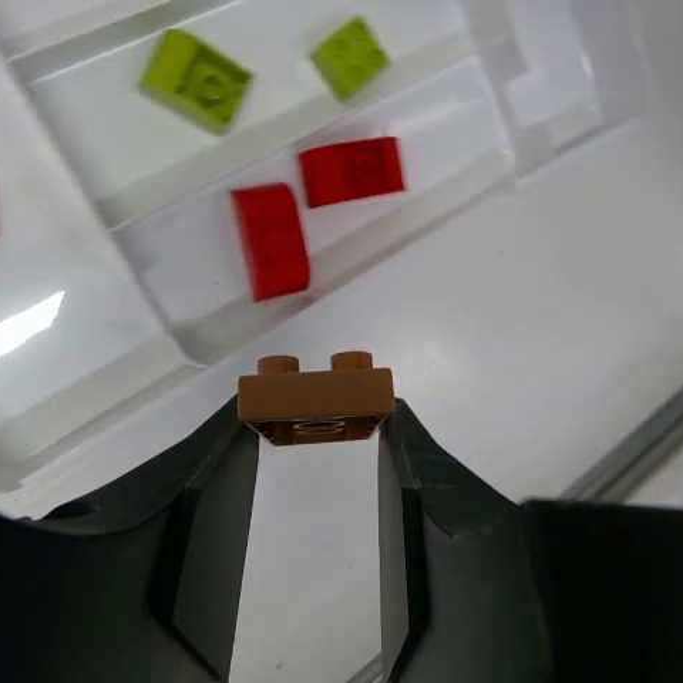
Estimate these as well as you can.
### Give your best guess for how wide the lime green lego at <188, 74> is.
Around 5 cm across.

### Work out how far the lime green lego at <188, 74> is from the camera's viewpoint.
Around 27 cm.

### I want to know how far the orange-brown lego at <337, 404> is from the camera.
11 cm from the camera.

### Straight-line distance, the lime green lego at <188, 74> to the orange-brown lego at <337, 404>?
Around 23 cm.

